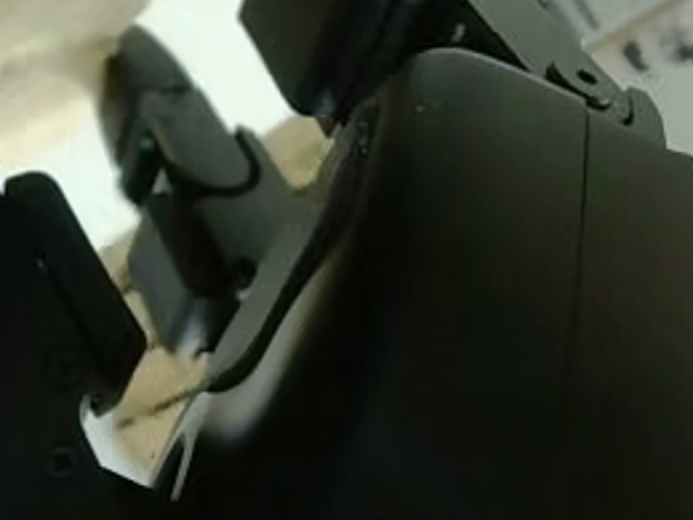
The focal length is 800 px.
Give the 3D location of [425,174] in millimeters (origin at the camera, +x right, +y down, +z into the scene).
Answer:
(6, -7, 67)

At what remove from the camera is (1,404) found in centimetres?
6.6

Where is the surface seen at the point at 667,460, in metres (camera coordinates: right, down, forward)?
(0.023, 0.014, 0.065)

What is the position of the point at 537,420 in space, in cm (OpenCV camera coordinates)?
(1.3, 1.1, 6.1)

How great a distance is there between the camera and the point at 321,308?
0.063 m

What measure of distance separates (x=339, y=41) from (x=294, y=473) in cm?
6.3

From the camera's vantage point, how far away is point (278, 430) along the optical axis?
0.191 ft

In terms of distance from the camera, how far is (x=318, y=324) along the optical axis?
0.203 ft

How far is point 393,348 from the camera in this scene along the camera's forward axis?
0.059 metres

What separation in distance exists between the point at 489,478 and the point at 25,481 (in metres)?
0.037

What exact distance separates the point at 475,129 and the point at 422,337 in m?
0.021

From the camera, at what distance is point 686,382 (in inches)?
2.70

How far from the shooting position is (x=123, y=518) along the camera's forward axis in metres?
0.068

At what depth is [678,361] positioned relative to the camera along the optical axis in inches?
2.71

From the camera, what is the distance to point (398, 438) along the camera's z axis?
0.057m
